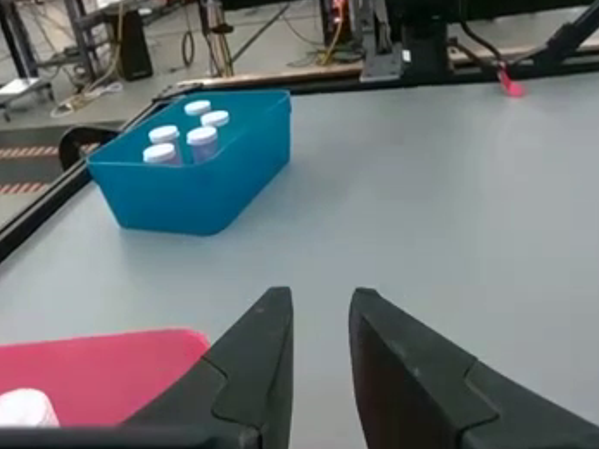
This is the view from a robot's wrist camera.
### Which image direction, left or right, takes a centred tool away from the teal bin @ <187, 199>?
Right

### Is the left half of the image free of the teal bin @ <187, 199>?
No

